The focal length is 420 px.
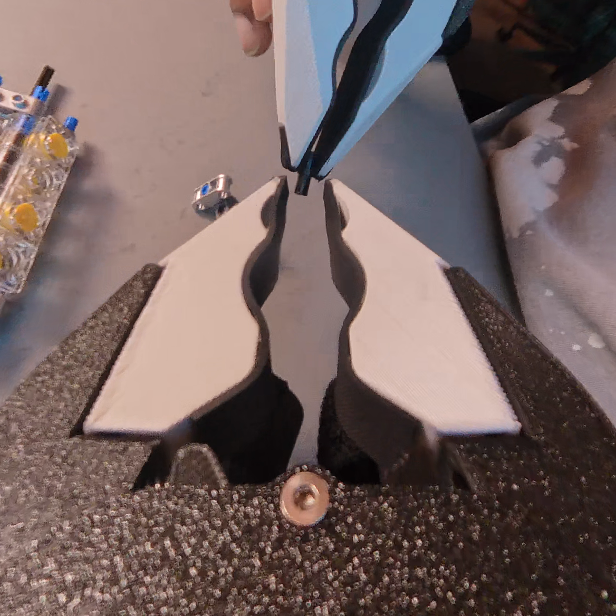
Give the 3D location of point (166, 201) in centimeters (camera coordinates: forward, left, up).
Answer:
(18.6, 6.3, 4.9)

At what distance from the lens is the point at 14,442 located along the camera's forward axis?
0.07 meters

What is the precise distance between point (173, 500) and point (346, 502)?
0.02 meters

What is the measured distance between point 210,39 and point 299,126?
0.483 ft

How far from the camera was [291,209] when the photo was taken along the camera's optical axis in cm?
21.0

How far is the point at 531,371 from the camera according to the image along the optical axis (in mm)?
76

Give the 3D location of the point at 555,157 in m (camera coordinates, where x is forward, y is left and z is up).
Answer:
(0.254, -0.157, 0.096)

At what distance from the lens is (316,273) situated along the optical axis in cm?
20.3

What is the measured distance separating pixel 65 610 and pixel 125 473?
0.02m

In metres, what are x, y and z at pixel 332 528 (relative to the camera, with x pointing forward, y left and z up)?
(0.056, -0.003, -0.025)

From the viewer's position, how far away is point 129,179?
0.597 ft

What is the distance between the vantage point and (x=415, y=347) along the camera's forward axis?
0.261 feet

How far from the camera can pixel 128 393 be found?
73 mm

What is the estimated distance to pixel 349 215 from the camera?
0.368 feet

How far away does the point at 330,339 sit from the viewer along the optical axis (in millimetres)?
195
